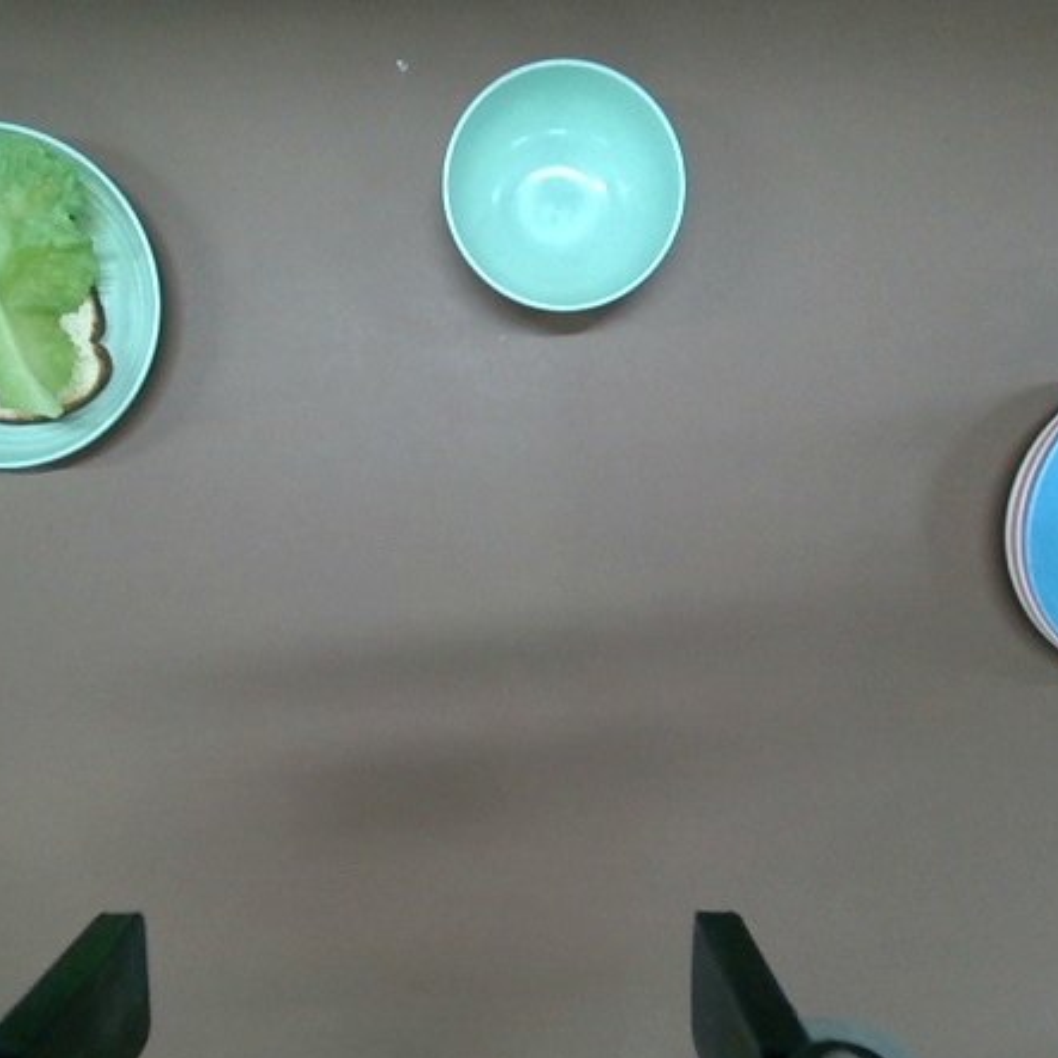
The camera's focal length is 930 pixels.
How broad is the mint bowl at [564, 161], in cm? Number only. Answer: 13.8
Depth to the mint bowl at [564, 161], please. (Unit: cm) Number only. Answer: 55.0
